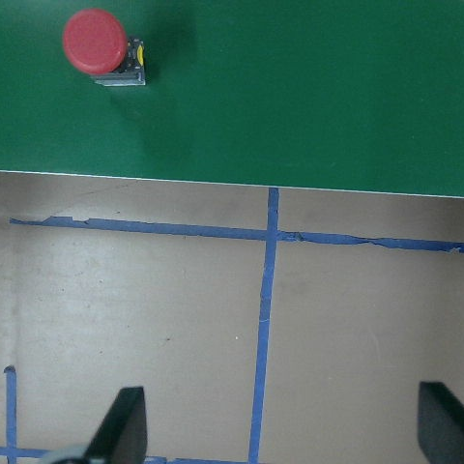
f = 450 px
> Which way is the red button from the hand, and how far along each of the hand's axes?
left 11 cm / up 17 cm / forward 15 cm
